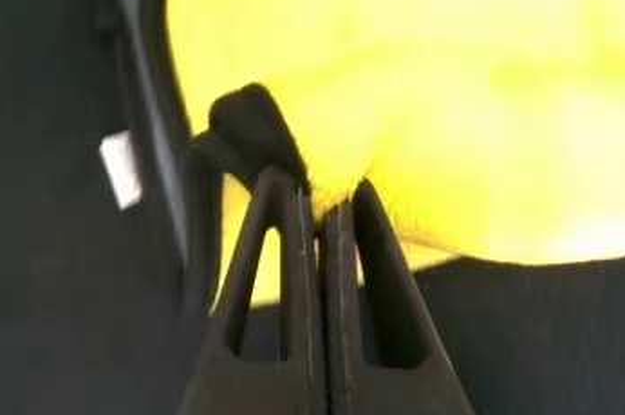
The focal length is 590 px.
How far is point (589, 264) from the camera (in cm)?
25.1
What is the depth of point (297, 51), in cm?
22.2
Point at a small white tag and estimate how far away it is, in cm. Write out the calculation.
Pixel: (116, 148)
Edge pixels: (113, 135), (130, 204)
Span in pixels = √((130 - 113)² + (204 - 135)²) = 71 px
Actual span ≈ 2.7 cm
Depth = focal length · actual span / span in pixels = 590 · 2.7 / 71 = 22.4 cm
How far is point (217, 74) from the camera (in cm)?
22.0
